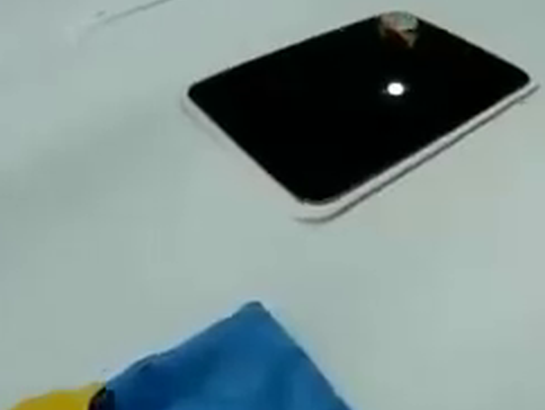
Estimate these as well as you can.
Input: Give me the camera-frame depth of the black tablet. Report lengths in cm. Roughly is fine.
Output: 32 cm
